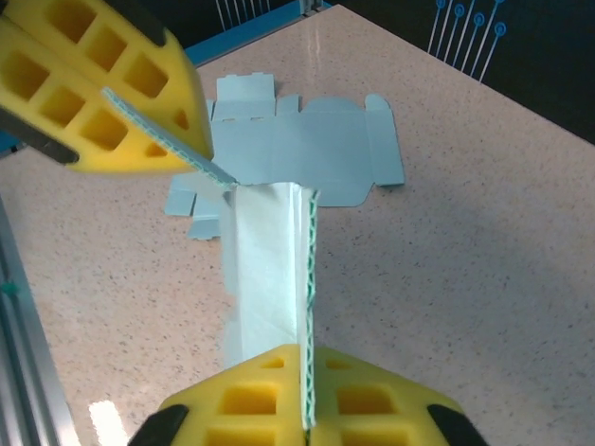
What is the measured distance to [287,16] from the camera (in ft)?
2.608

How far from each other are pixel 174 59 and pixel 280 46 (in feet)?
2.135

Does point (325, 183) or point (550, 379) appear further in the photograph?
point (325, 183)

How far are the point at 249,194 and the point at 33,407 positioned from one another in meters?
0.409

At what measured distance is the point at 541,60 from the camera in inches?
19.72

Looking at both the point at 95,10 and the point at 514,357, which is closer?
the point at 95,10

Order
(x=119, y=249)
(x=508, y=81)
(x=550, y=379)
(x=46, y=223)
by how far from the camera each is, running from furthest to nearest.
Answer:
(x=508, y=81) → (x=46, y=223) → (x=119, y=249) → (x=550, y=379)

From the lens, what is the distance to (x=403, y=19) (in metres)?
0.659

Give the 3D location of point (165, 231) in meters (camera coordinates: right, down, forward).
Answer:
(-0.170, 0.011, 0.478)

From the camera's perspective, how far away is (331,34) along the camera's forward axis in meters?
0.707

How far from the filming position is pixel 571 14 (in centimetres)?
44.8

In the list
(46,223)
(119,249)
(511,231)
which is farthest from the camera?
(46,223)

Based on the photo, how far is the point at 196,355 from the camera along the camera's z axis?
38.4 cm

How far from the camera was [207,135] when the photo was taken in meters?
0.126

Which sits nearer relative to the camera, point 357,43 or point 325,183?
point 325,183

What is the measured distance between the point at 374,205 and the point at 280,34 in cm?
44.3

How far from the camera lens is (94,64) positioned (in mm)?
104

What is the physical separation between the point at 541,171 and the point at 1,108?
55.6 cm

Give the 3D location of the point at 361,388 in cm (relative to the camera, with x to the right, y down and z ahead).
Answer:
(1.2, 3.2, 7.0)

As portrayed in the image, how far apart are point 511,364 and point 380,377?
35.9 centimetres

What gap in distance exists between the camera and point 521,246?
0.424 m

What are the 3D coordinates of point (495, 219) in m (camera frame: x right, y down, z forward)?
(0.241, -0.005, 0.448)

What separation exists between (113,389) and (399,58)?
0.648 meters
